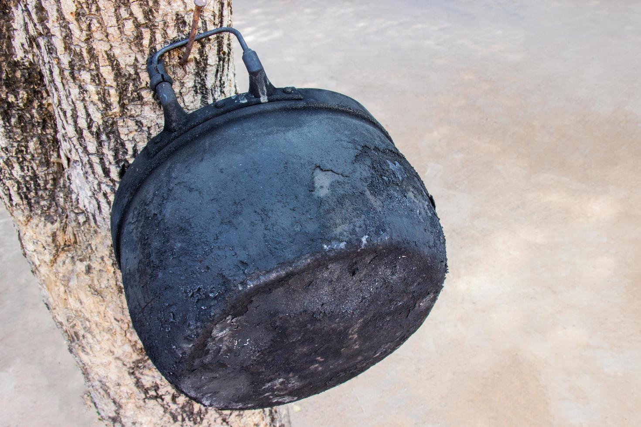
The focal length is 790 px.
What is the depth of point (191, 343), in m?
0.572
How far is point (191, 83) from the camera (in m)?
0.720
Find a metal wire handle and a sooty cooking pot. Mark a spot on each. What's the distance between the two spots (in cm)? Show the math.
Metal wire handle: pixel (166, 80), depth ≈ 64.1 cm
Sooty cooking pot: pixel (273, 242), depth ≈ 55.7 cm
Offset across the image ≈ 15.9 cm
Depth offset = 64.1 - 55.7 = 8.4 cm
Distance = √(offset across the image² + depth offset²) = √(15.9² + 8.4²) = 18.0 cm
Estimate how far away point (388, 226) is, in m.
0.584
